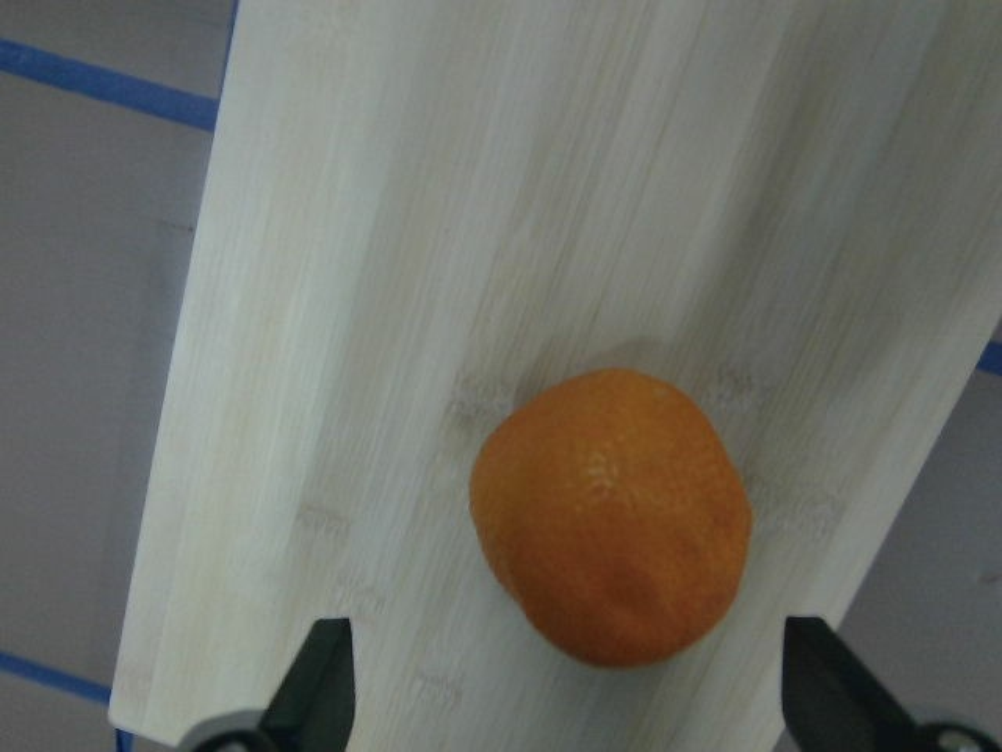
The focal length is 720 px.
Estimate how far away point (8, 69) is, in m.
0.200
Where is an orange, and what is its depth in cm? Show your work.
Pixel: (611, 509)
Edges: (543, 392), (684, 646)
Apparent size = √((684 - 543)² + (646 - 392)²) = 291 px
True size ≈ 7.0 cm
Depth = focal length · true size / apparent size = 720 · 7.0 / 291 = 17.3 cm
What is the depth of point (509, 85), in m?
0.179
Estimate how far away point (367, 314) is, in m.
0.198
